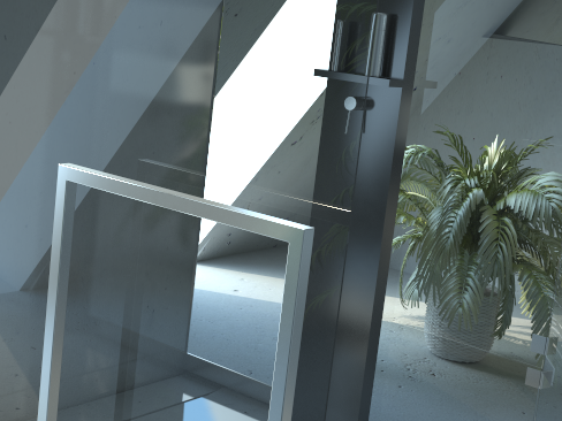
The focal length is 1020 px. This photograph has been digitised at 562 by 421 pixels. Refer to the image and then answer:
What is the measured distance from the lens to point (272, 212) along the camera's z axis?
1910 mm

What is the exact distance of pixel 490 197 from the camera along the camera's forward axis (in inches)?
108

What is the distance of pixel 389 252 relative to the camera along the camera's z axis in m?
2.93

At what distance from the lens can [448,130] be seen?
280cm

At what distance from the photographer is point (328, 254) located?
184cm

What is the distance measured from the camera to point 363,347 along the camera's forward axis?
116 inches

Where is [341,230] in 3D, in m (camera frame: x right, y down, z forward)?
(0.11, 0.04, 1.82)

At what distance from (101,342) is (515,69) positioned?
127 cm

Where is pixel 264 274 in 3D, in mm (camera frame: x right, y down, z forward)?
(-32, 120, 1934)

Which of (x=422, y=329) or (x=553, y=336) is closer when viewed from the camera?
(x=553, y=336)

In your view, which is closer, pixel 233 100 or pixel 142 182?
pixel 233 100

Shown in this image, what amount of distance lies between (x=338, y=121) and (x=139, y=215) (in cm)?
54

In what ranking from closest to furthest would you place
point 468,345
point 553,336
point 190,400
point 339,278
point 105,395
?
point 339,278, point 190,400, point 105,395, point 553,336, point 468,345

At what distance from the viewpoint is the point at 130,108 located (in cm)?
212

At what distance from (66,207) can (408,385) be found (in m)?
1.28

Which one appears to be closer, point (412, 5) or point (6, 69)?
point (6, 69)

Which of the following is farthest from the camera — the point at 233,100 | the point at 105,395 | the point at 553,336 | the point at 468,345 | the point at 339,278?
the point at 468,345

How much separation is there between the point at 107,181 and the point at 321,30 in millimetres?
522

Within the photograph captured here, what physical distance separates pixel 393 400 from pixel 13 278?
1.18 meters

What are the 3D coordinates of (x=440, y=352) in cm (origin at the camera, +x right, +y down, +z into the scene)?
(44, 39, 287)

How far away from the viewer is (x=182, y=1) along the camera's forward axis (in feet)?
6.59

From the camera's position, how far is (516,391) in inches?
108

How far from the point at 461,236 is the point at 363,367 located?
1.59ft
